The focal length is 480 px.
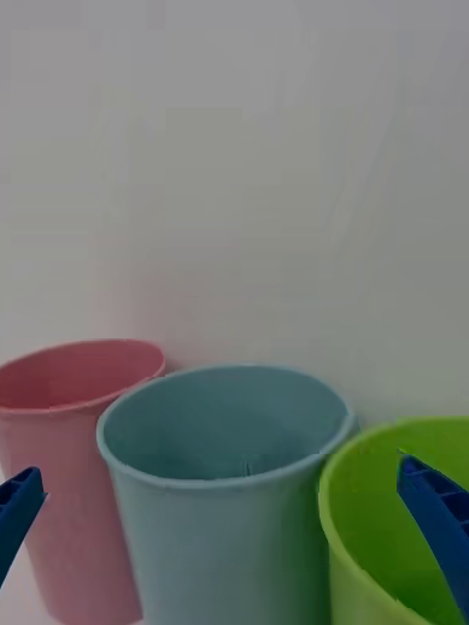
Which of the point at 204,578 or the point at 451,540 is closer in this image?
the point at 451,540

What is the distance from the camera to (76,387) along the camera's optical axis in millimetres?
476

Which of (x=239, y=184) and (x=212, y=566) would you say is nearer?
(x=212, y=566)

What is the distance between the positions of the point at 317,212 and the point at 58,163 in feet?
0.980

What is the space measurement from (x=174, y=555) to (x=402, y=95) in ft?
0.969

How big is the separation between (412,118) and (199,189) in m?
0.171

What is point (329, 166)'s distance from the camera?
12.71 inches

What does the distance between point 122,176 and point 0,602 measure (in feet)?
1.388

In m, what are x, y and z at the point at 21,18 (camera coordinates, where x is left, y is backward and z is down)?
(0.207, -0.467, -0.286)

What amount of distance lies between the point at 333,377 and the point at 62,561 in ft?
0.881

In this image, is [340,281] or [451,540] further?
[340,281]

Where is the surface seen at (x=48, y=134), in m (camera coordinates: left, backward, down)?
(0.191, -0.491, -0.184)

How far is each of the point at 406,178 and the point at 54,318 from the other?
1.459ft

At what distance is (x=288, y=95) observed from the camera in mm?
327

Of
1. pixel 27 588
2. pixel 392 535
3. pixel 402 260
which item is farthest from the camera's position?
pixel 27 588

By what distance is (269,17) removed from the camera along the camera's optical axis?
32.1 cm

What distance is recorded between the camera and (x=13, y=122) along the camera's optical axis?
521mm

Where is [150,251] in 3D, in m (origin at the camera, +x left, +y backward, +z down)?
(0.079, -0.448, -0.057)

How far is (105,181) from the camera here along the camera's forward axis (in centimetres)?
45.9

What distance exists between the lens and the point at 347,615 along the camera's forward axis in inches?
7.47

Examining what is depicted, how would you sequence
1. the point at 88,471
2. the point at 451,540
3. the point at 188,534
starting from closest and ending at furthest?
1. the point at 451,540
2. the point at 188,534
3. the point at 88,471

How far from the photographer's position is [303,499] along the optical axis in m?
0.246

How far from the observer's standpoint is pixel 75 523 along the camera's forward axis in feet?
1.173
